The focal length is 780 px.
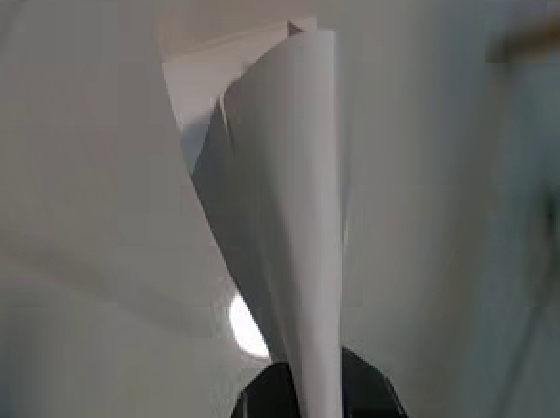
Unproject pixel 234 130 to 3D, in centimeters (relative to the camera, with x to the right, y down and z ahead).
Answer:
(-0.6, -1.0, 10.4)

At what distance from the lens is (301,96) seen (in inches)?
3.78

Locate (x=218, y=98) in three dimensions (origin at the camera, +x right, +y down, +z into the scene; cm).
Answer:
(-0.9, -1.6, 11.8)

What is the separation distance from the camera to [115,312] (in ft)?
2.328

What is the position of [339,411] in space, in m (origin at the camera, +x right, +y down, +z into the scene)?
(0.006, 0.021, 0.080)

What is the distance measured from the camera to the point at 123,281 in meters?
0.717

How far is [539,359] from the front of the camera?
2.695 feet

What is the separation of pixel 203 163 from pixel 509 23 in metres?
0.852

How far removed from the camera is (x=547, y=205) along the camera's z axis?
2.815ft

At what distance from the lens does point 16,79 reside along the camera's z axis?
74.4 cm

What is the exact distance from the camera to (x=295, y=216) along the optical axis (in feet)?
0.293

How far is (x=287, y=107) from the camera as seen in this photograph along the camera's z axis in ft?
0.314

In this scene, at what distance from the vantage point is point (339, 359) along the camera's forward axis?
0.083 metres
